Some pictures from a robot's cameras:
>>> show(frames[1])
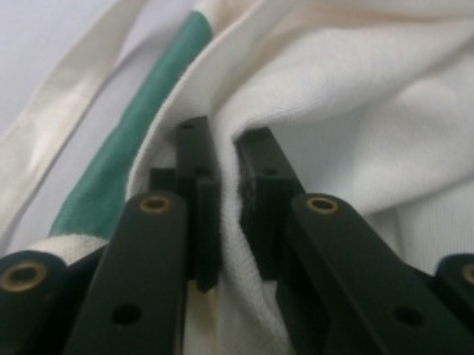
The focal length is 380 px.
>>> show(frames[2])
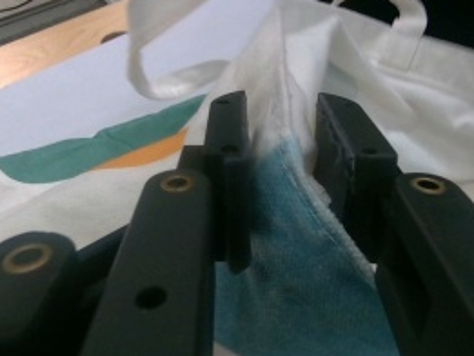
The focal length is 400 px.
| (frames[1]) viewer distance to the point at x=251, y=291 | 8.5 cm |
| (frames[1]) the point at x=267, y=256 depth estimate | 8.9 cm |
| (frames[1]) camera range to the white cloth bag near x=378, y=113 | 14.1 cm |
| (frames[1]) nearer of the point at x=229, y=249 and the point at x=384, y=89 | the point at x=229, y=249 |
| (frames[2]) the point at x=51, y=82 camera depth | 40.4 cm |
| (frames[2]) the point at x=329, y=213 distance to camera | 9.1 cm |
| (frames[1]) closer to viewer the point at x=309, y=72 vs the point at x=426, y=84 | the point at x=309, y=72 |
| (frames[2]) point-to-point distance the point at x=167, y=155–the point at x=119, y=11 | 30.9 cm |
